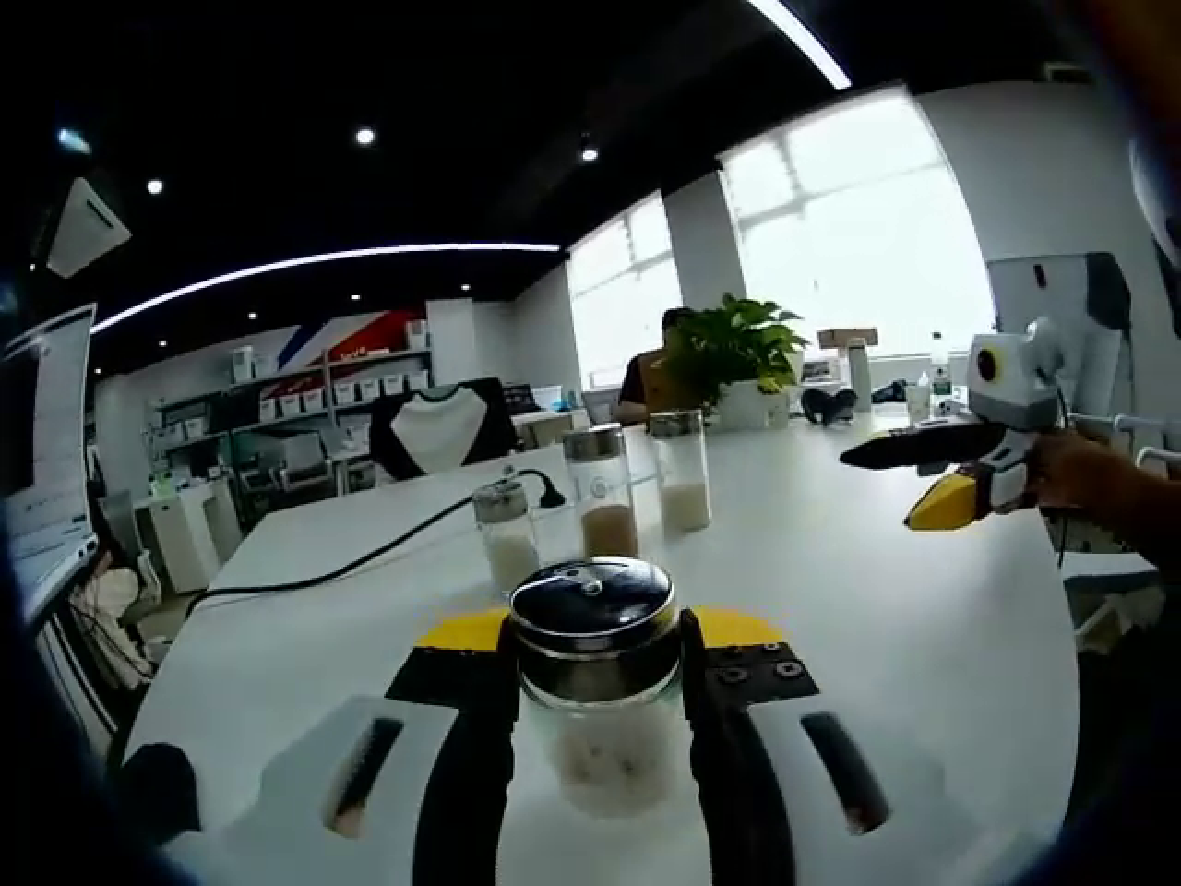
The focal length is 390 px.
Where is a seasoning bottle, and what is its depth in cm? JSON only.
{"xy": [596, 453], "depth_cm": 31.4}
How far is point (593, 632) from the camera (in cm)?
7.9
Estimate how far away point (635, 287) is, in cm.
379.3
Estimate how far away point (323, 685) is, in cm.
18.2
